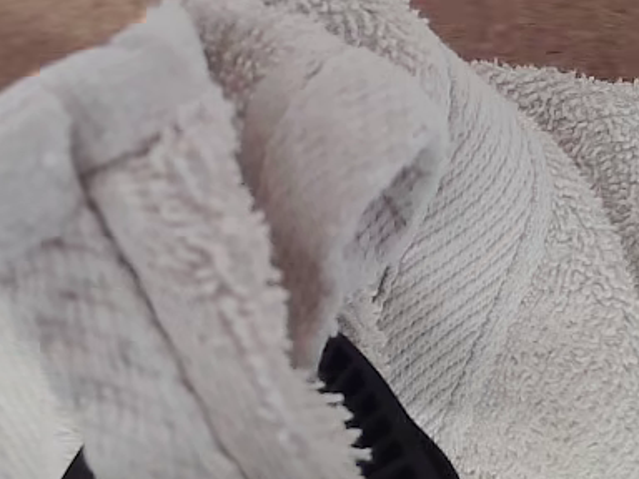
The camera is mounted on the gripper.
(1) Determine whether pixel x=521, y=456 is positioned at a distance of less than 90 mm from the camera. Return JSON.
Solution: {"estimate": false}
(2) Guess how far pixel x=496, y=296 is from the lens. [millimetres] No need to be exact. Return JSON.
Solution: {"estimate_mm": 180}
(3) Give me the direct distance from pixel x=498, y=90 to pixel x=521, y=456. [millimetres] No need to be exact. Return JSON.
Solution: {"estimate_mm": 77}
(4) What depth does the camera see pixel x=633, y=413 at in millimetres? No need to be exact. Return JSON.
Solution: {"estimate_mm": 188}
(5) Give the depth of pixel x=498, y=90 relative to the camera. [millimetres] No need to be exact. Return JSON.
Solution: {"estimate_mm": 184}
